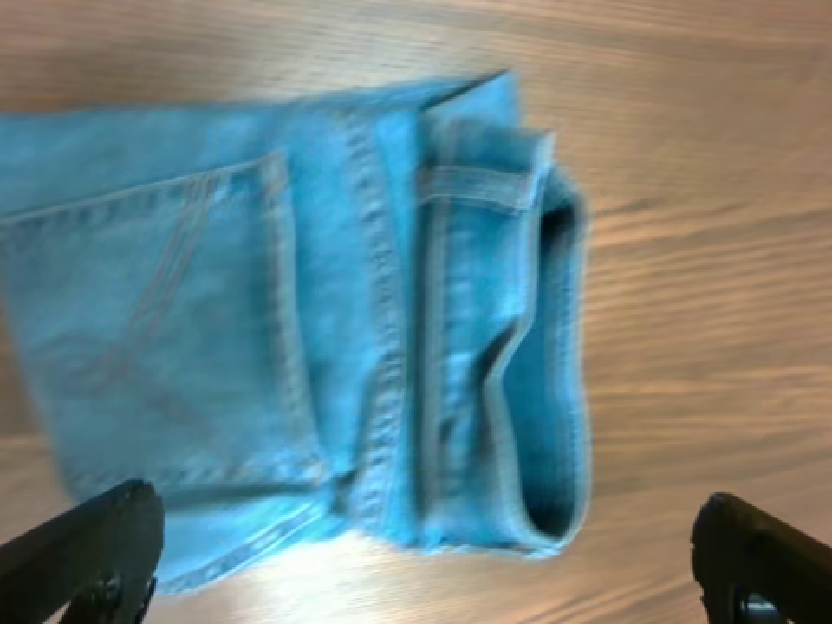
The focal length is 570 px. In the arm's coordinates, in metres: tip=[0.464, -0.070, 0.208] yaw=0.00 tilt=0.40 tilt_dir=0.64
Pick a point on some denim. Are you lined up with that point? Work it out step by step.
Denim: pixel (285, 267)
Where the gripper would land: (315, 322)
Gap right in the picture ≈ -0.011 m
Gap up in the picture ≈ 0.022 m
Picture right, in the arm's axes = (cos(yaw), sin(yaw)) = (cos(0.00), sin(0.00)) = (1.000, 0.000)
Picture up, in the arm's axes = (-sin(yaw), cos(yaw)) = (0.000, 1.000)
Move = gap right × picture right + gap up × picture up = -0.011 × (1.000, 0.000) + 0.022 × (0.000, 1.000) = (-0.011, 0.022) m
Target = tip + move = (0.464, -0.070) + (-0.011, 0.022) = (0.453, -0.048) m
Distance to move = √((-0.011)² + 0.022²) = 0.025 m
Lined up (within 0.02 m)? 0.025 ≥ 0.02, so no
